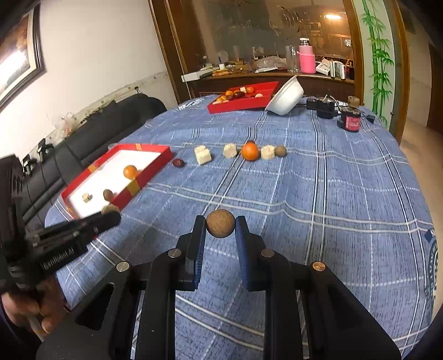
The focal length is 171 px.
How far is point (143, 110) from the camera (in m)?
1.272
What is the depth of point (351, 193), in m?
0.198
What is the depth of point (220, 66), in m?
1.012
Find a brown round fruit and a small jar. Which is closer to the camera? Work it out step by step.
Brown round fruit: at (221, 223), depth ≈ 11.1 cm
Small jar: at (352, 117), depth ≈ 30.4 cm
Depths: 11.1 < 30.4
Closer: brown round fruit
